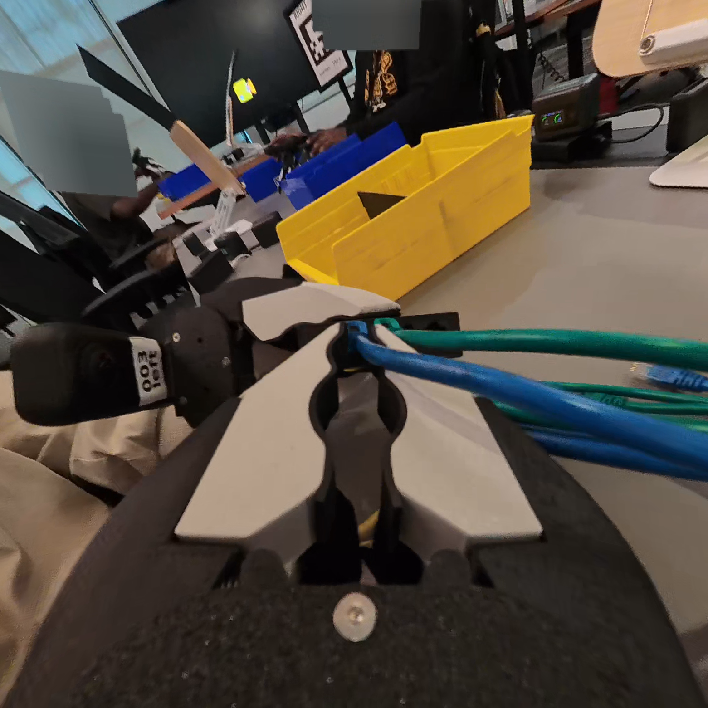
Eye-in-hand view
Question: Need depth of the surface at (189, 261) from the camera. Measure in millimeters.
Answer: 1233 millimeters.

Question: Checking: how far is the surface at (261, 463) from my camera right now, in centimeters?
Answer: 7.7 centimeters.

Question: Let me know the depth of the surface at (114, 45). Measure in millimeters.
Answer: 3995 millimeters.

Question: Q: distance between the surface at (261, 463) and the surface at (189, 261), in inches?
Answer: 51.6 inches.

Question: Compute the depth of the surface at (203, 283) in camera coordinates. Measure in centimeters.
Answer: 80.4 centimeters.

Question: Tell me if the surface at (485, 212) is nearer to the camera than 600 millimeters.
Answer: Yes.

